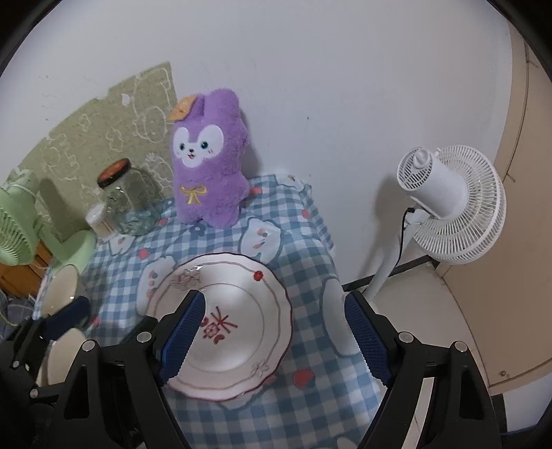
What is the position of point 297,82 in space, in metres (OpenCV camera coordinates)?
(0.042, -0.277, 0.304)

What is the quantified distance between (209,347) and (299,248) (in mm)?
174

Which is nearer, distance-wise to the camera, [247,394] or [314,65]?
[247,394]

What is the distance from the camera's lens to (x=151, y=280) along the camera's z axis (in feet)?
0.932

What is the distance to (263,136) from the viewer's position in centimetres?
37.5

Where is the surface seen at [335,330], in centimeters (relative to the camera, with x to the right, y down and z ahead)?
(6.8, 10.4, 21.6)

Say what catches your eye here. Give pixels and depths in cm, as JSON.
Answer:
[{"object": "purple plush toy", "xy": [207, 166], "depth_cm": 28.2}]

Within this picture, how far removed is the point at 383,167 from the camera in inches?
18.90

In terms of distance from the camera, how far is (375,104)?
1.149 ft

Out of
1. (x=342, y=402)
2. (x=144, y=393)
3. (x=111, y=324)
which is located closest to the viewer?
(x=144, y=393)

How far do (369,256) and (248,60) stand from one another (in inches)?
30.13

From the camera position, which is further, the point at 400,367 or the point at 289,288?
the point at 289,288

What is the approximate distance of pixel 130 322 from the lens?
239 millimetres

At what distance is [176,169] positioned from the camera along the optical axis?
29.3cm

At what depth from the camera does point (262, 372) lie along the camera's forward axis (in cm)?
17.1

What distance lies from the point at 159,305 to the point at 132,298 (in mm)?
87

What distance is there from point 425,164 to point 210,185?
0.369 m

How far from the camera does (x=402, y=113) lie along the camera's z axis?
14.50 inches
